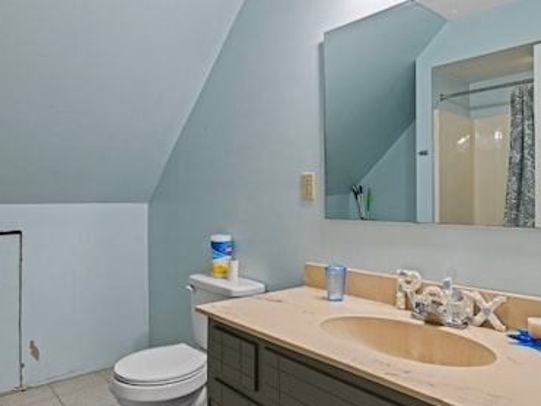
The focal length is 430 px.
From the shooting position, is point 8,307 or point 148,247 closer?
point 8,307

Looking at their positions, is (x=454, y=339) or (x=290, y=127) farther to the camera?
(x=290, y=127)

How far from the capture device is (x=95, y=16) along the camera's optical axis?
6.32ft

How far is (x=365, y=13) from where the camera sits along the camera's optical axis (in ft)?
5.31

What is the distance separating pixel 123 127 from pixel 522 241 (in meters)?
2.07

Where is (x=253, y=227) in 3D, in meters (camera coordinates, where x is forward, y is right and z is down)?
(2.13, -0.09, 0.12)

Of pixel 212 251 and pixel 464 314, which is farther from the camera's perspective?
pixel 212 251

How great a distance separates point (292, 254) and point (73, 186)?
60.8 inches

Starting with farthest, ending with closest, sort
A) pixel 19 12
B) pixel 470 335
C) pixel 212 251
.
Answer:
pixel 212 251 > pixel 19 12 > pixel 470 335

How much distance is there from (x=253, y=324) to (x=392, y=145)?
0.80m

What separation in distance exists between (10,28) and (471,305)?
2055mm

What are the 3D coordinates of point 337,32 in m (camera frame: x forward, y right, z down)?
(1.71, 0.26, -0.67)

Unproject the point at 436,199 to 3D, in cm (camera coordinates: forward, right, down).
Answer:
(142, 54, -1)

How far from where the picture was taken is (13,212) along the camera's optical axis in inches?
101

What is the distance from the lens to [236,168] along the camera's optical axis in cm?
223

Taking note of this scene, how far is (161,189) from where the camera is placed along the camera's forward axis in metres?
2.94

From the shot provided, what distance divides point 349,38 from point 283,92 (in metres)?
0.39

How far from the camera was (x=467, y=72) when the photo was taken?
4.39 feet

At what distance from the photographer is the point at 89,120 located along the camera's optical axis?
7.64ft

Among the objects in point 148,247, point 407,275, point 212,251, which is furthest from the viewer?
point 148,247

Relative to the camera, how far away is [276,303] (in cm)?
152

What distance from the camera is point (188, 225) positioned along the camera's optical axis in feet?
8.64

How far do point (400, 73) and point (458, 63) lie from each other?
0.70ft
